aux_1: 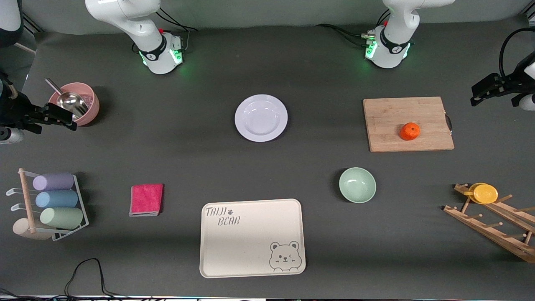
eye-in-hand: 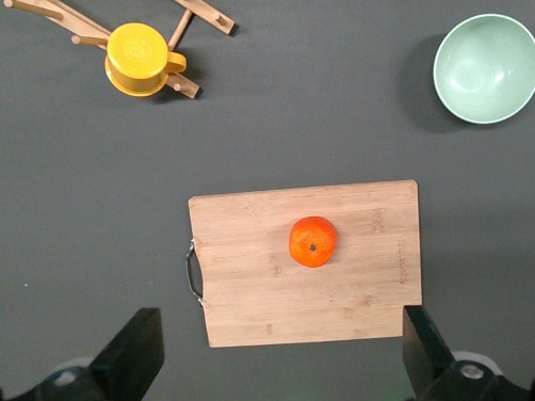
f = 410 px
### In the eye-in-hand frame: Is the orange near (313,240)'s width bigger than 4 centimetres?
yes

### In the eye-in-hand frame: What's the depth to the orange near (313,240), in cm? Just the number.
54.8

